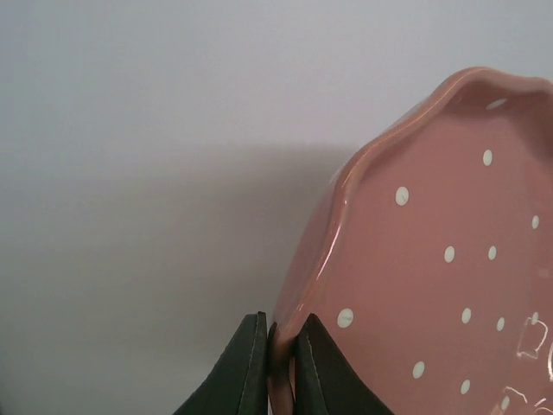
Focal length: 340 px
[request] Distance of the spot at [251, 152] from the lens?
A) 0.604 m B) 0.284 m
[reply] B
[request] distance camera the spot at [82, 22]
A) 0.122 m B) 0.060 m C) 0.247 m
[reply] C
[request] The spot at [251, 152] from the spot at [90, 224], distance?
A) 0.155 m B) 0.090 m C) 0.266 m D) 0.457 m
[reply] A
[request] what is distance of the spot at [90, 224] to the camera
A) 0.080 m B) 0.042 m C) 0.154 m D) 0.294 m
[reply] D
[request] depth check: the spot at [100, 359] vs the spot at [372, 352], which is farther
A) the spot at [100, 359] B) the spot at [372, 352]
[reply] A
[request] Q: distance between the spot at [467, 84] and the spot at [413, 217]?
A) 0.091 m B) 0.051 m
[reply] B
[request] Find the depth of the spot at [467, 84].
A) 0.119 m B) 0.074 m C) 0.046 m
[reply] A
